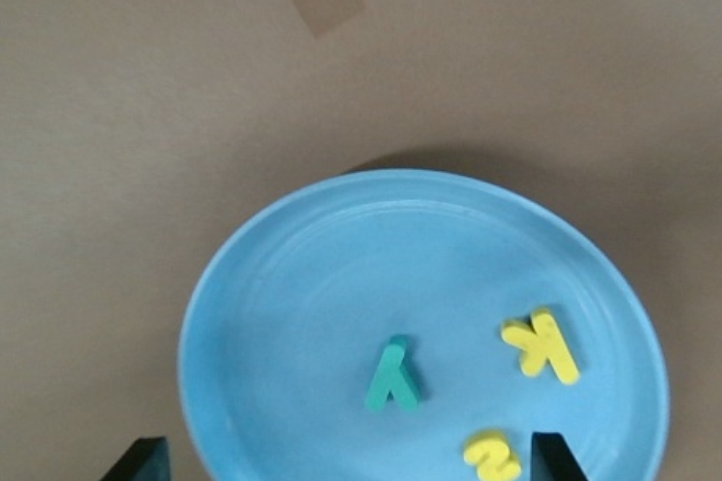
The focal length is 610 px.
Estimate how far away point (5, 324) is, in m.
0.299
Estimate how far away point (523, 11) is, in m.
0.220
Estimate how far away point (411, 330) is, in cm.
25.9
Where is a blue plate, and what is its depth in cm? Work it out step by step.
Pixel: (367, 257)
Edges: (180, 378), (666, 378)
Apparent size = 666 - 180 = 486 px
Real size ≈ 19.7 cm
Distance = focal length · real size / apparent size = 610 · 19.7 / 486 = 24.7 cm
